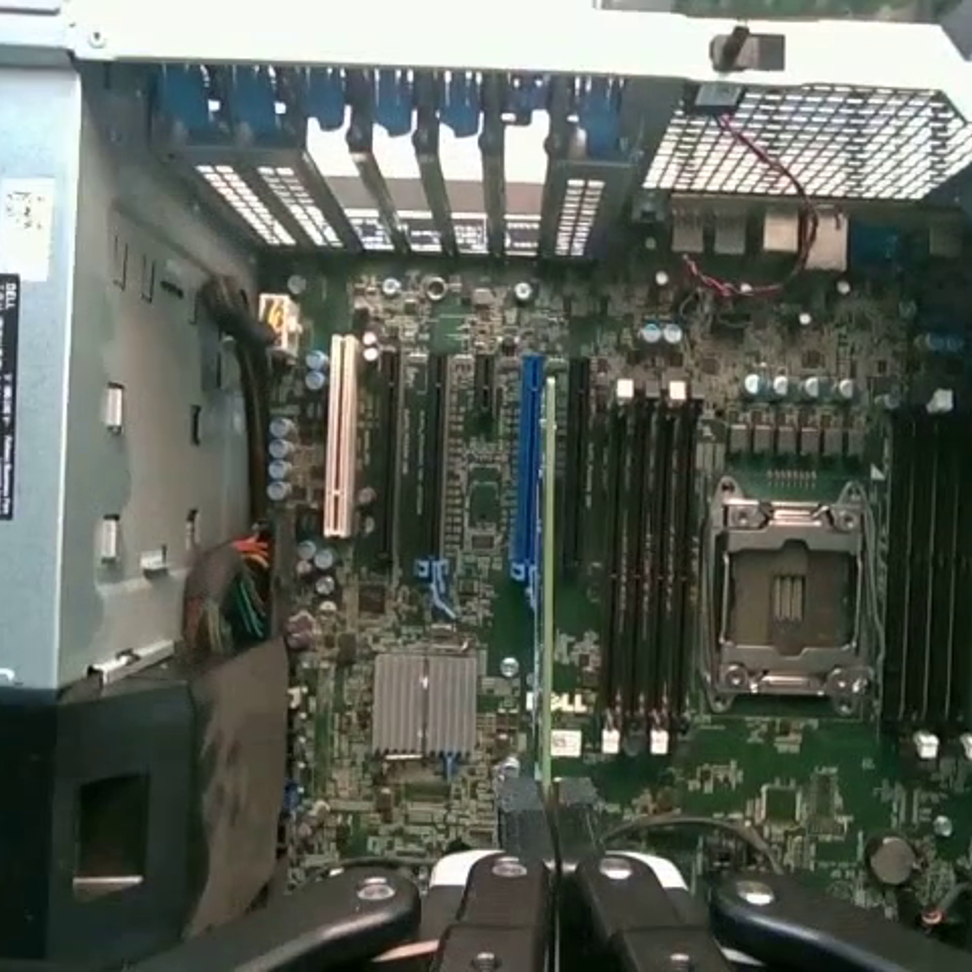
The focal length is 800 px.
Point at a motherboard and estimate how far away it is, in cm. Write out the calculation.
Location: (588, 505)
Opposite edges: (624, 262), (632, 819)
Size in pixels = √((632 - 624)² + (819 - 262)²) = 557 px
Actual size ≈ 24.6 cm
Distance from the camera = focal length × actual size / size in pixels = 800 × 24.6 / 557 = 35.3 cm
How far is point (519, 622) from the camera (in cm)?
35.1
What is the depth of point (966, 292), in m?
0.352
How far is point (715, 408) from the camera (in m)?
0.352
